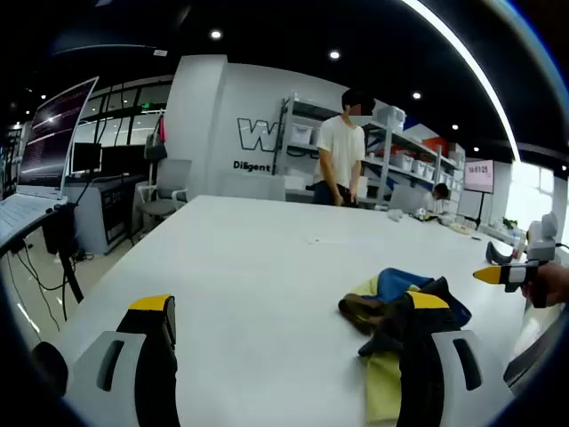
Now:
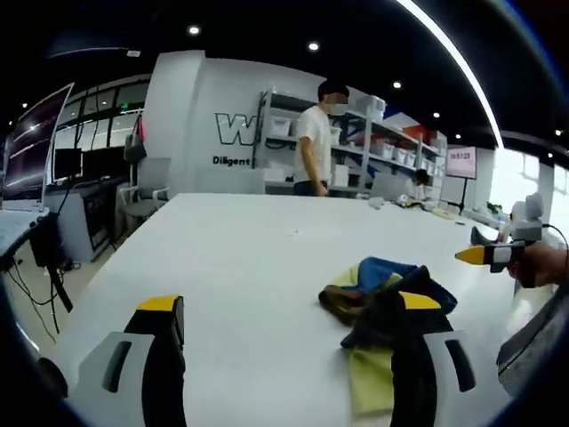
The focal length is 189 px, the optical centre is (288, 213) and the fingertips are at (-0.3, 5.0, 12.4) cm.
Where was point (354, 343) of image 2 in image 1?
[372, 351]
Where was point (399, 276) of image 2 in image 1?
[417, 287]
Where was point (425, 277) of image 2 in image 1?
[442, 289]
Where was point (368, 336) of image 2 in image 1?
[387, 345]
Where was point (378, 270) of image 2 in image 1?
[397, 282]
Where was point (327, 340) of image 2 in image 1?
[344, 348]
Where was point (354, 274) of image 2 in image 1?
[373, 285]
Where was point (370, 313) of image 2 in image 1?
[389, 323]
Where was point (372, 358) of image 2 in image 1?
[389, 367]
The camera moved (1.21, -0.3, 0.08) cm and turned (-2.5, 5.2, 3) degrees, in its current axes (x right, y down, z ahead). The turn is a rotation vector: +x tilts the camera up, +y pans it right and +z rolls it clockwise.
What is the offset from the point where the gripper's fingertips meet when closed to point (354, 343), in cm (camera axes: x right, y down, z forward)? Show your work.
Same point in image 1: (372, 351)
Lens distortion: too large to triangulate
Depth ≈ 15.6 cm
Right of the camera ≈ 6.9 cm
Down from the camera ≈ 13.8 cm
Offset = (right, down, depth) - fingertips = (6.9, 13.8, 15.6) - (-0.3, 5.0, 12.4) = (7.2, 8.8, 3.2) cm
Is that point where the fingertips would close? no
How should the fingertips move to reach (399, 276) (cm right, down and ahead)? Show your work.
Same point in image 1: (417, 287)
Lens distortion: too large to triangulate
Depth ≈ 27.3 cm
Right of the camera ≈ 19.2 cm
Down from the camera ≈ 10.8 cm
Offset = (right, down, depth) - fingertips = (19.2, 10.8, 27.3) - (-0.3, 5.0, 12.4) = (19.5, 5.8, 14.9) cm
Is that point where the fingertips would close? no
